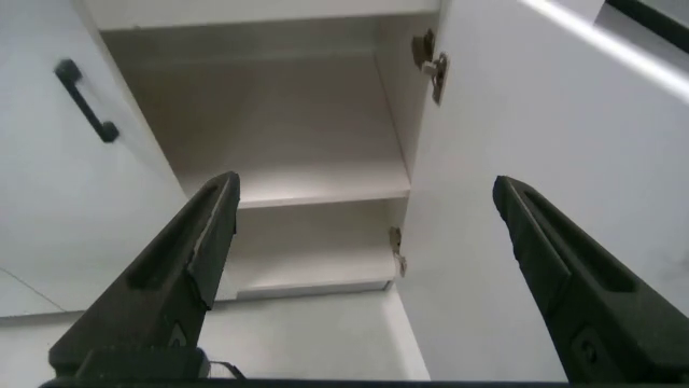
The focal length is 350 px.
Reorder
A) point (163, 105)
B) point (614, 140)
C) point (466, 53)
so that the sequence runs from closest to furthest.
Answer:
point (614, 140) < point (466, 53) < point (163, 105)

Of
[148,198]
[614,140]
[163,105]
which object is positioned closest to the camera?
[614,140]

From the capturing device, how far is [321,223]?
895 mm

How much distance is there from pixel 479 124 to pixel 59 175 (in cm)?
56.5

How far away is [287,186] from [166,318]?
0.556 m

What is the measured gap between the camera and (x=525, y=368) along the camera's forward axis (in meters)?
0.349

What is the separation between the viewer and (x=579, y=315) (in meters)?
0.081

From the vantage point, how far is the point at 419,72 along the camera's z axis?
50.3 cm

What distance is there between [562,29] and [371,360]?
748mm

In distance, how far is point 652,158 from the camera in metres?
0.193

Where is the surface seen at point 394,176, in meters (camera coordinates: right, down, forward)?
(0.094, -0.032, 0.640)

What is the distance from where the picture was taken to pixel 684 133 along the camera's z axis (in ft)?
0.583

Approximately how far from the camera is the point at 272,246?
0.859m

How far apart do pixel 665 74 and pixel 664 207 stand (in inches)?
2.81

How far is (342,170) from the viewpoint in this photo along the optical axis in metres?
0.650

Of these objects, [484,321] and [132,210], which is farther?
[132,210]

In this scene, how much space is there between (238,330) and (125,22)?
27.98 inches

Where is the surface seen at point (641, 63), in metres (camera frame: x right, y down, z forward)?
(0.169, -0.074, 0.196)

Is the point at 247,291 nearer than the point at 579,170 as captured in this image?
No

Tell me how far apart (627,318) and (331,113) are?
2.376ft

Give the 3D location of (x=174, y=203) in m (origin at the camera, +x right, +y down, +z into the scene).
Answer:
(-0.266, 0.015, 0.555)

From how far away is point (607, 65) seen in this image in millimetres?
213

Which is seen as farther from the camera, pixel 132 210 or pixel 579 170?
pixel 132 210
